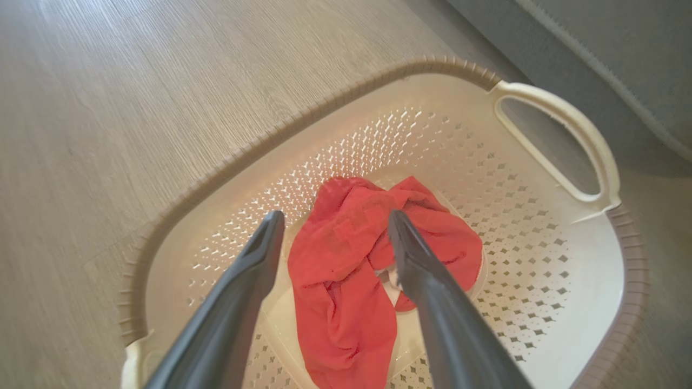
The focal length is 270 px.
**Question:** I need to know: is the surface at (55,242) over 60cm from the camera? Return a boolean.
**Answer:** false

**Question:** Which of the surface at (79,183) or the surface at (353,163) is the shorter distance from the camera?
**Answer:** surface at (353,163)

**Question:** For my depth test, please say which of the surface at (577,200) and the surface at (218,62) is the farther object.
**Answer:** surface at (218,62)

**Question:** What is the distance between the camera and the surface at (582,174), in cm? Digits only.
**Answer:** 34.4

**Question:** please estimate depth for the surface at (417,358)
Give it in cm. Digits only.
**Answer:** 25.3

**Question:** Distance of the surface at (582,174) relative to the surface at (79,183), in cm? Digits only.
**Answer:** 64.6

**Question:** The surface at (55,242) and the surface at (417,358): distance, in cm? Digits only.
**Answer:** 42.1

